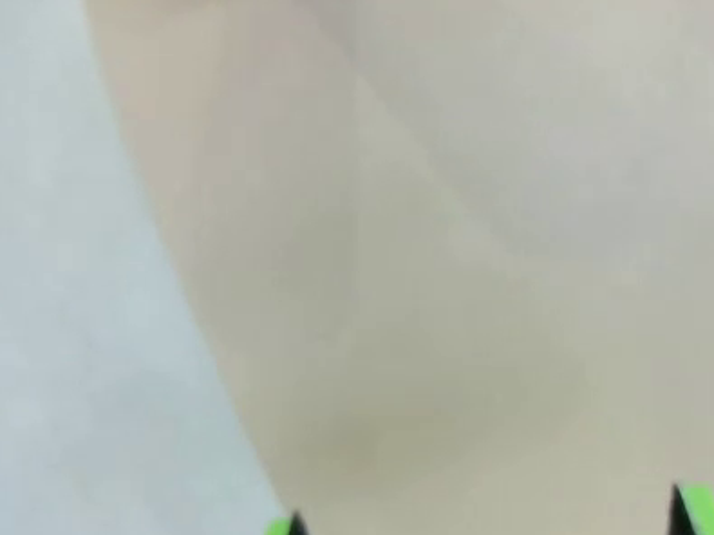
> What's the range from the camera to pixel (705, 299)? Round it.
12 in
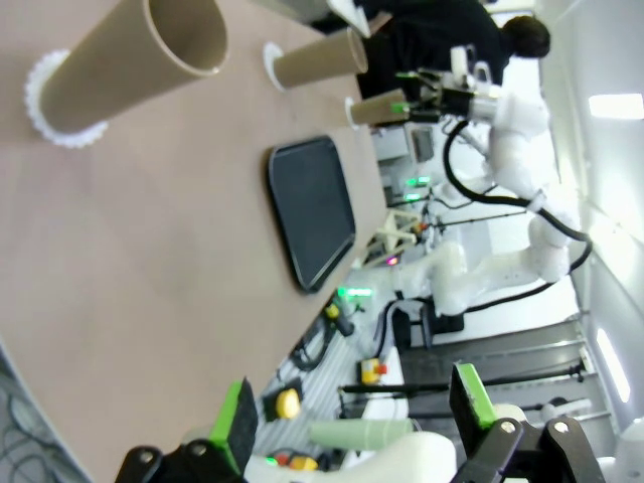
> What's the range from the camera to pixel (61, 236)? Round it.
10 in
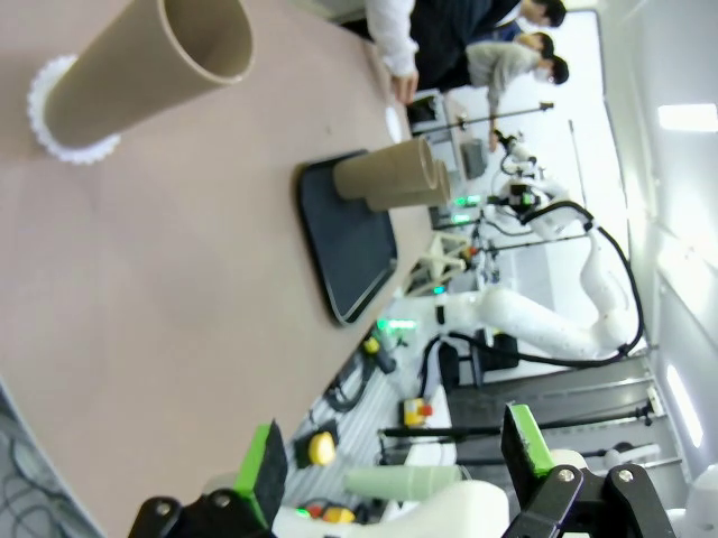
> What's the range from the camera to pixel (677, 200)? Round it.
119 in
